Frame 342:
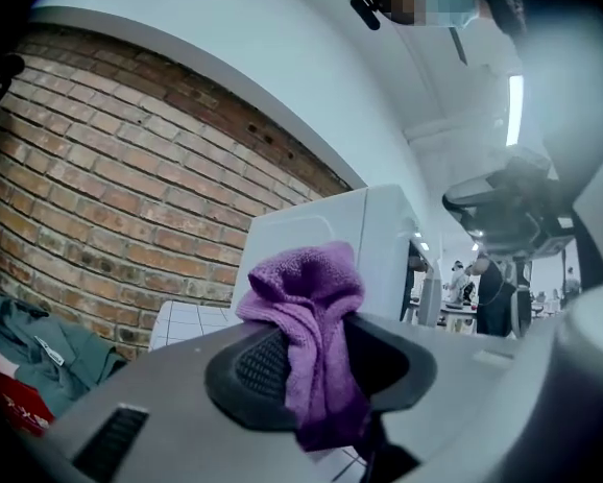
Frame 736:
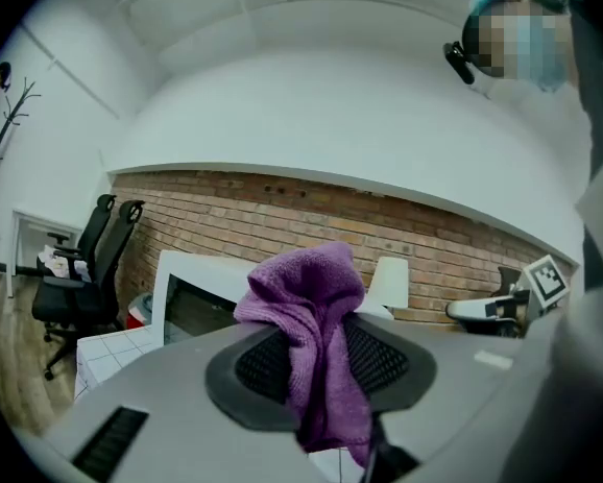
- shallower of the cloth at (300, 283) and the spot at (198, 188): The cloth at (300, 283).
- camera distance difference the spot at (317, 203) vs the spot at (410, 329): 0.681 m.
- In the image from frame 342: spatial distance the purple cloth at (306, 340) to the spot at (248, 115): 0.712 m.
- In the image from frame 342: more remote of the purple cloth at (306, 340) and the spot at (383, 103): The spot at (383, 103).
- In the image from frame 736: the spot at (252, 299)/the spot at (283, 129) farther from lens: The spot at (283, 129).
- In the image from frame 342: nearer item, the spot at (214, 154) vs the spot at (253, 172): The spot at (214, 154).
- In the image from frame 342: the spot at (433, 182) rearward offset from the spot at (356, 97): 1.651 m.
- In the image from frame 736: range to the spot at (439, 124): 0.564 m.
